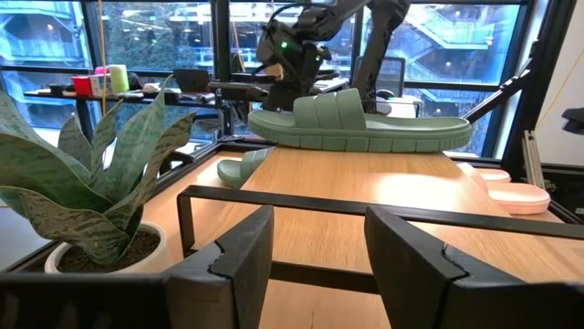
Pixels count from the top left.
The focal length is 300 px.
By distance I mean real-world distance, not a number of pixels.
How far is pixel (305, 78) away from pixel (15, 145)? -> 45.3 cm
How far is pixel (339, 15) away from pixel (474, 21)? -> 301.3 cm
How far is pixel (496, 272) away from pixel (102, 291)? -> 7.1 cm
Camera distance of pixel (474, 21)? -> 282.0 cm
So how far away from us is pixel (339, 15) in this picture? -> 56.0 cm
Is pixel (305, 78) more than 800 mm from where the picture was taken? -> no
